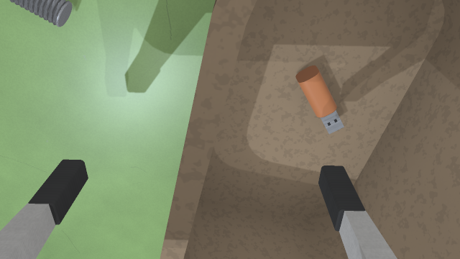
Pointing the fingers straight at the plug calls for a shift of 0.052m to the right and 0.019m up.
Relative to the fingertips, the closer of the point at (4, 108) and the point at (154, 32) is the point at (154, 32).
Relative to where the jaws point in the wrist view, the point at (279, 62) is 0.032m up.
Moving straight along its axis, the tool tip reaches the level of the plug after 0.031m.
